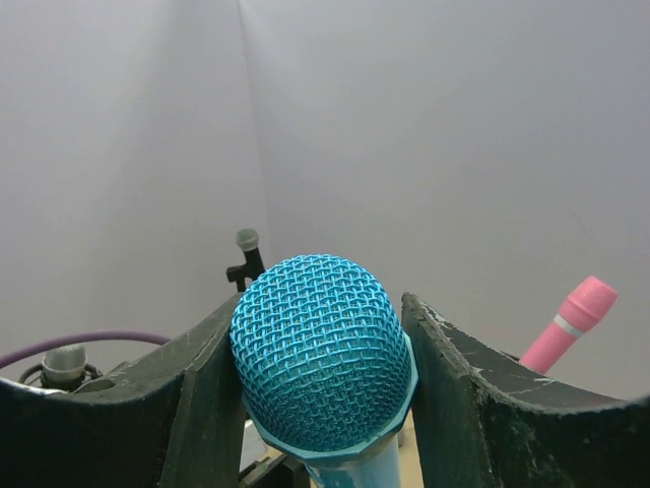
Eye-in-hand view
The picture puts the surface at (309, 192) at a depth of 1.077 metres.
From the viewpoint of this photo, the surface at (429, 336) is 0.102 metres away.
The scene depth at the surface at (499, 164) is 0.762 metres.
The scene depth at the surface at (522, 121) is 0.718 metres.
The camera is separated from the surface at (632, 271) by 0.675 metres.
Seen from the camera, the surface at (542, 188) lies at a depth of 0.726 metres.
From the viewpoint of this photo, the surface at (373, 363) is 0.104 metres away.
